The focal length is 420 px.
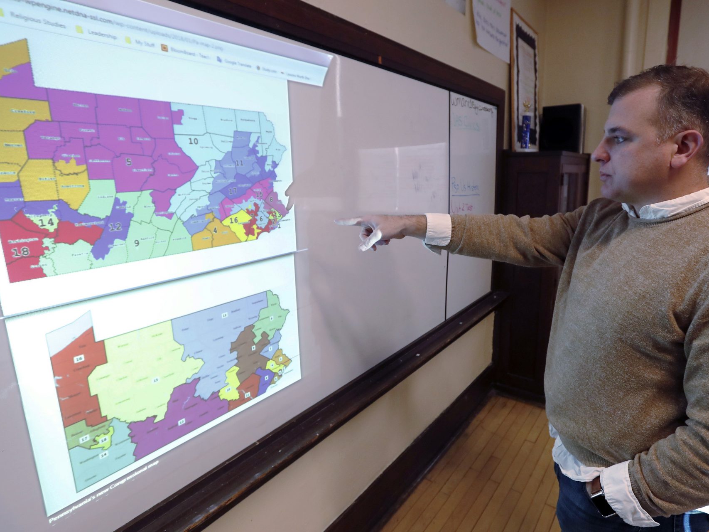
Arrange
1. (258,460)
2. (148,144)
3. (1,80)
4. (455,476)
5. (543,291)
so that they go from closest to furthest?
(1,80) < (148,144) < (258,460) < (455,476) < (543,291)

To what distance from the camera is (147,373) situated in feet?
2.78

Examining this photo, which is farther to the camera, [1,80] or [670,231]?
[670,231]

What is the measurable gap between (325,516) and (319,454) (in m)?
0.25

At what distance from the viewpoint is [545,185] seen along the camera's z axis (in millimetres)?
2271

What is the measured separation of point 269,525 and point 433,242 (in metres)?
0.92

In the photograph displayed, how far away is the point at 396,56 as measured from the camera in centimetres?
139

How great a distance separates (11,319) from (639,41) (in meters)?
3.19

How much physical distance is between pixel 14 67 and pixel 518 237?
3.68 feet

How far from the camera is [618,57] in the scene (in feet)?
8.24

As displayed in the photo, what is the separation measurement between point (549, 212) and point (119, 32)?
2159mm

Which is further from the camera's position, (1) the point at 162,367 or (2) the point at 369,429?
(2) the point at 369,429

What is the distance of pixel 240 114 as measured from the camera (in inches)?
37.2

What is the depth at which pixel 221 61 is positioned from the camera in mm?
898

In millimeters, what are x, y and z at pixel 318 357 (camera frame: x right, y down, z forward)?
(-109, 276, 1259)

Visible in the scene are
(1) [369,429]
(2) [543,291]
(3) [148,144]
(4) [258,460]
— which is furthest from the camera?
(2) [543,291]

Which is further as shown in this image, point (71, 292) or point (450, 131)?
point (450, 131)

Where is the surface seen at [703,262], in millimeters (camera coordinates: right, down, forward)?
(628, -6, 740)

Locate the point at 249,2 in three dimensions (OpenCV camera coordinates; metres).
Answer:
(-0.23, -0.58, 0.92)

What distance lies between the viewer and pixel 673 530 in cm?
89

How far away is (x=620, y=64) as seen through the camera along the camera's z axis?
249 cm

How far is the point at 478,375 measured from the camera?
2.47 m

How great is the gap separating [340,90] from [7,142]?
812mm
